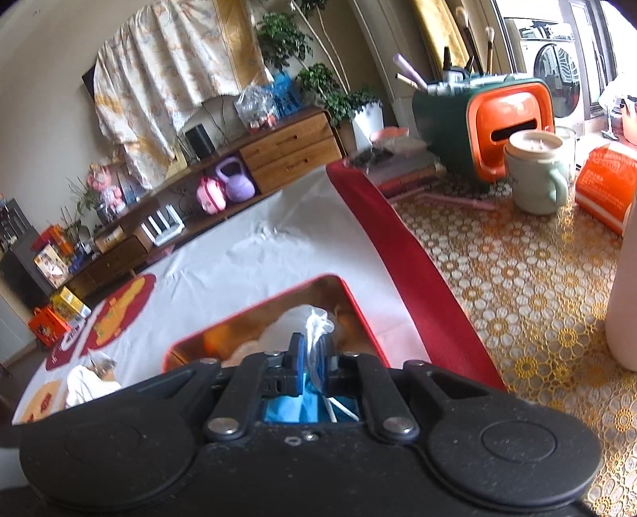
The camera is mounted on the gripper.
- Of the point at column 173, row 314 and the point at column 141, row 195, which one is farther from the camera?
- The point at column 141, row 195.
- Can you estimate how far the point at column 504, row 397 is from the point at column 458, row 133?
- 32.5 centimetres.
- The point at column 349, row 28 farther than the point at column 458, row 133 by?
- 90.0 centimetres.
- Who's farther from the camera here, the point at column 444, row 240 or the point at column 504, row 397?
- The point at column 444, row 240.
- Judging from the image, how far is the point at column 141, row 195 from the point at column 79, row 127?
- 72.0 centimetres.
